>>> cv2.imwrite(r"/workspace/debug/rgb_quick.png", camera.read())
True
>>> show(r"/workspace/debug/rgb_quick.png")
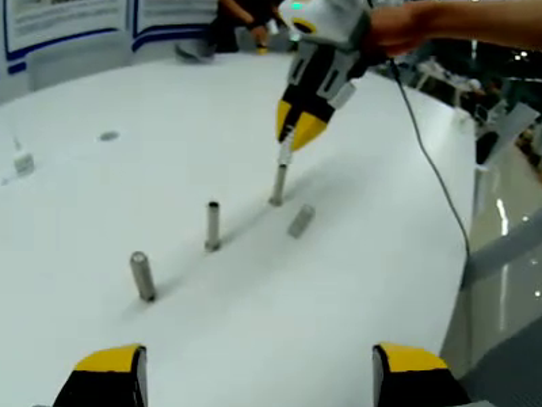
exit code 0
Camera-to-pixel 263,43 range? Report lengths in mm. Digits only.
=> 1308
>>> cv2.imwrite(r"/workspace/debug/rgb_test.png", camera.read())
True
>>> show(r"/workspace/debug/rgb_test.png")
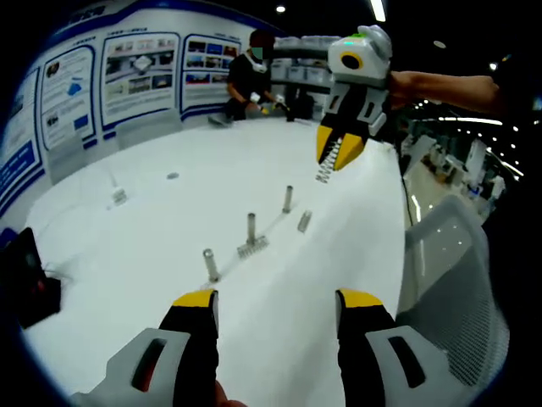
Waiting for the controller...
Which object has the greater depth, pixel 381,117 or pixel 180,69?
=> pixel 180,69
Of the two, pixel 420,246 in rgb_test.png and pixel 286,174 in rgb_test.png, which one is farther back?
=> pixel 286,174 in rgb_test.png
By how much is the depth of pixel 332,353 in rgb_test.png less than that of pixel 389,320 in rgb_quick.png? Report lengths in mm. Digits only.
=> 107
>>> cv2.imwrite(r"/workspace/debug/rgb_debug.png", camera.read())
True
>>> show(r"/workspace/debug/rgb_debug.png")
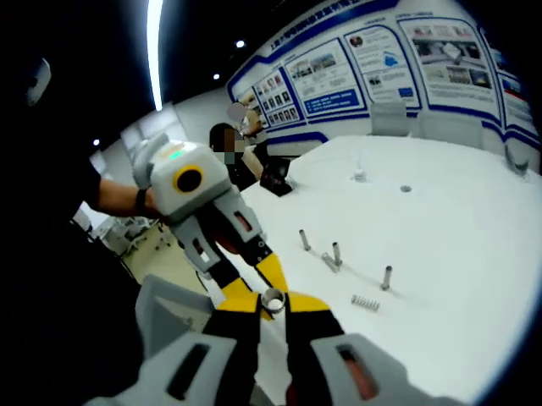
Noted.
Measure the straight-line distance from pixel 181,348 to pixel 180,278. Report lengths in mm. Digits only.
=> 2095
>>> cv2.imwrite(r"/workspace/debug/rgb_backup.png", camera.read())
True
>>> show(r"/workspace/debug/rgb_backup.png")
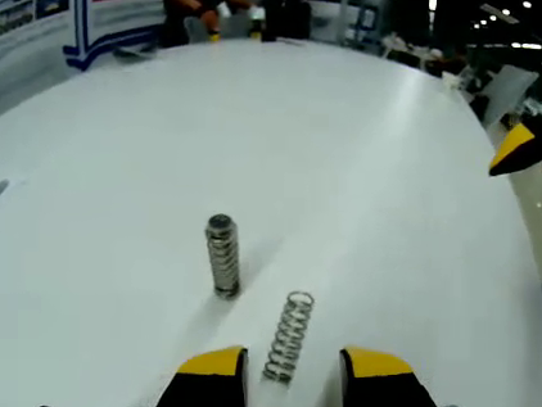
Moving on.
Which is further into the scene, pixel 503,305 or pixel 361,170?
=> pixel 361,170
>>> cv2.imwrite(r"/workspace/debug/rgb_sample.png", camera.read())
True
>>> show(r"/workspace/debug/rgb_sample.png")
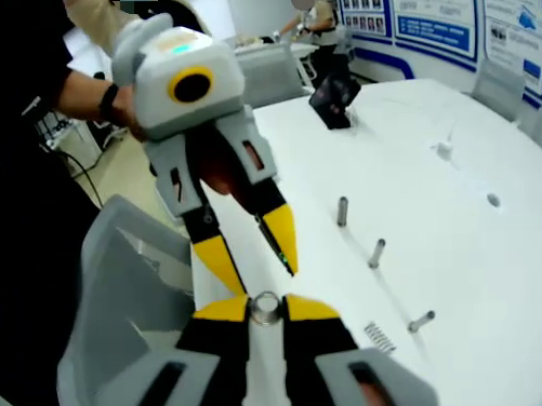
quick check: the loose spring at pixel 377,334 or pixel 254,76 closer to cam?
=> loose spring at pixel 377,334
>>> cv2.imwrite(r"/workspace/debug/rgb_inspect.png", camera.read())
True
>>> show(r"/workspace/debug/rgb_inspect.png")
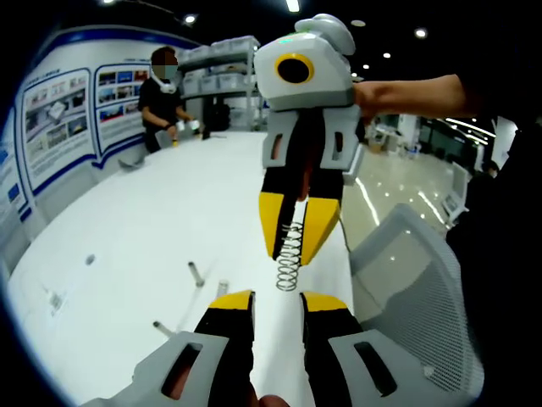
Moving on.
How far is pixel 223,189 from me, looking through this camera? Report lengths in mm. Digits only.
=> 583
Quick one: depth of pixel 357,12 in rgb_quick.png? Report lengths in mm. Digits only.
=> 223
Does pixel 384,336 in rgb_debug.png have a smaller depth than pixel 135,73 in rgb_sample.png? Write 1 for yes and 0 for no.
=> 0
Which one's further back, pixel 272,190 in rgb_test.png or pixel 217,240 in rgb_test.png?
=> pixel 272,190 in rgb_test.png
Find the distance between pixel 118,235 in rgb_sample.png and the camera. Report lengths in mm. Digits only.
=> 283
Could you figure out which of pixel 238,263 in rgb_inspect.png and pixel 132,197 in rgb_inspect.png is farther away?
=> pixel 132,197 in rgb_inspect.png
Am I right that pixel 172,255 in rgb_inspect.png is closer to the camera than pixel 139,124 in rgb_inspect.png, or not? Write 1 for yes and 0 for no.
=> 1
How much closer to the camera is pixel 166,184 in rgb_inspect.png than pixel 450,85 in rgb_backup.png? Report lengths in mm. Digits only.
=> 163
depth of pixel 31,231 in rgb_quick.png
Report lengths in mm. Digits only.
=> 263
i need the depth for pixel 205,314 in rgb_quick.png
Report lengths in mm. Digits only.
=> 239
